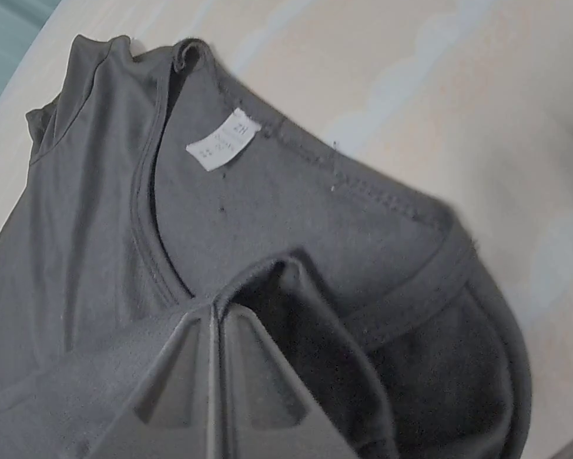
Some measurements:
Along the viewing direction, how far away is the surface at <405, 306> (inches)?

4in.

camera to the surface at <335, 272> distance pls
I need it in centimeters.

10cm.

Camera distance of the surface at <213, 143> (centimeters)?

13cm.

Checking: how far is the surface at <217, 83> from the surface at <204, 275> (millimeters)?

97mm.

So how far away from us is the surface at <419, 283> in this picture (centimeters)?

9cm.

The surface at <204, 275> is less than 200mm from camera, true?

Yes.

